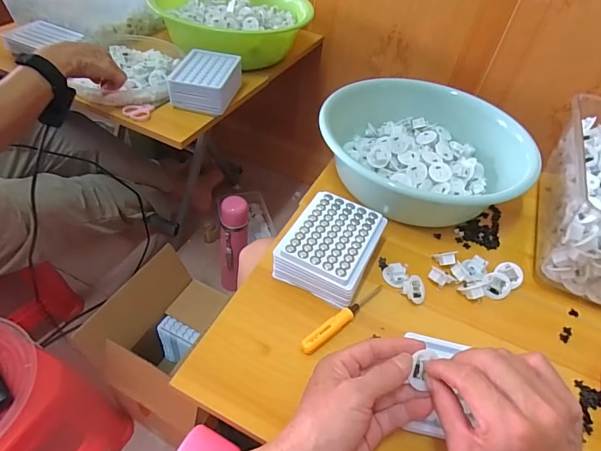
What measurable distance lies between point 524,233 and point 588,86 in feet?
1.421

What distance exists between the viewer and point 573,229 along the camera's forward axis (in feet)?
1.499

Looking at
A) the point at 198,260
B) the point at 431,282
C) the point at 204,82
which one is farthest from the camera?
the point at 198,260

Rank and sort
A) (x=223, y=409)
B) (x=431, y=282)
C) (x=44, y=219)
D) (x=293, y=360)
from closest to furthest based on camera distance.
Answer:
1. (x=223, y=409)
2. (x=293, y=360)
3. (x=431, y=282)
4. (x=44, y=219)

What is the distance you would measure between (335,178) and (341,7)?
1.667ft

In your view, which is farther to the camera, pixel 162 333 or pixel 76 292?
pixel 76 292

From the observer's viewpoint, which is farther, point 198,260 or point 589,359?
point 198,260

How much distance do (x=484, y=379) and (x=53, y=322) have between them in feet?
2.739

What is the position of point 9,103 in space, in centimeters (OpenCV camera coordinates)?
(-36.0, -15.1, 48.9)

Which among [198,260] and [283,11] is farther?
[198,260]

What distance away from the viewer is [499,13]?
0.788 meters

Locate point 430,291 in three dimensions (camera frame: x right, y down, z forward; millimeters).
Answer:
(157, 80, 491)

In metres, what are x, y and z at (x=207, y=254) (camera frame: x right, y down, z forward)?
(-0.249, 0.077, 1.075)

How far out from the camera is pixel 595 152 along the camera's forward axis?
522mm

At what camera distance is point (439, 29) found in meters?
0.843

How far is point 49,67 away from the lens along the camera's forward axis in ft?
1.715

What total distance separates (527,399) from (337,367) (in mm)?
137

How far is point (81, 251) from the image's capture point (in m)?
0.990

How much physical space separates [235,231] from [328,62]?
477 mm

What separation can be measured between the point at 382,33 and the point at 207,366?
0.803 meters

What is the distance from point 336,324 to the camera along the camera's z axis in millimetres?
437

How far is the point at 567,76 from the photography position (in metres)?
0.814

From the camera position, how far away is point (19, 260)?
702mm
